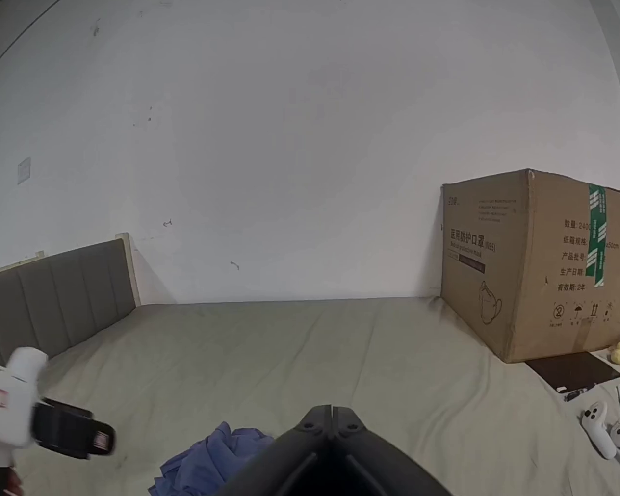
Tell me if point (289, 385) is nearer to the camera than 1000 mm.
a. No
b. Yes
b. Yes

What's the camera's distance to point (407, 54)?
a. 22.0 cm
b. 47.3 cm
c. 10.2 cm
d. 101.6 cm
d. 101.6 cm

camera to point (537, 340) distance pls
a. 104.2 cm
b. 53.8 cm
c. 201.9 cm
b. 53.8 cm

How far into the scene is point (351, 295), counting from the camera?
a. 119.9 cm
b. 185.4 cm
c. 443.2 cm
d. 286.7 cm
a. 119.9 cm

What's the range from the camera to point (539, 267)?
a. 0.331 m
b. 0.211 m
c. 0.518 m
c. 0.518 m

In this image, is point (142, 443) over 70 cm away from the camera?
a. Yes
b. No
b. No

